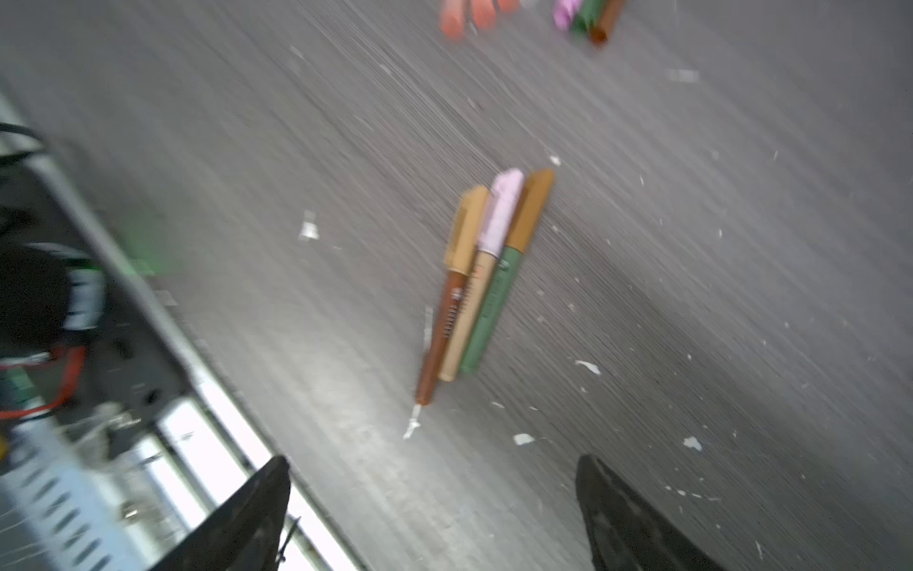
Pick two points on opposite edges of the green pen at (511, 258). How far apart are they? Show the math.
True size ≈ 13.5 cm
Endpoints: (471, 373), (543, 169)
Size in the image = sqrt((543 - 471)^2 + (373 - 169)^2) = 216 px
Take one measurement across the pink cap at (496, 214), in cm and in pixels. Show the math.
True size ≈ 5.8 cm
Endpoints: (484, 251), (513, 168)
Size in the image = sqrt((513 - 484)^2 + (251 - 168)^2) = 88 px
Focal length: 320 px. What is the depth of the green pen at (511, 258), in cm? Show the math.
Depth = focal length * true size / size in the image = 320 * 13.5 / 216 = 20.0 cm
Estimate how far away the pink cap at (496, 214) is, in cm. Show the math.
Depth = focal length * true size / size in the image = 320 * 5.8 / 88 = 21.1 cm
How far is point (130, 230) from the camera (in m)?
0.22
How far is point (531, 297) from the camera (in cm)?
21.3
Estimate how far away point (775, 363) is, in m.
0.21
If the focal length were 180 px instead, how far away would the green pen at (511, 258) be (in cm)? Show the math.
Depth = focal length * true size / size in the image = 180 * 13.5 / 216 = 11.2 cm
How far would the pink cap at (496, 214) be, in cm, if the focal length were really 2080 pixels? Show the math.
Depth = focal length * true size / size in the image = 2080 * 5.8 / 88 = 137.1 cm
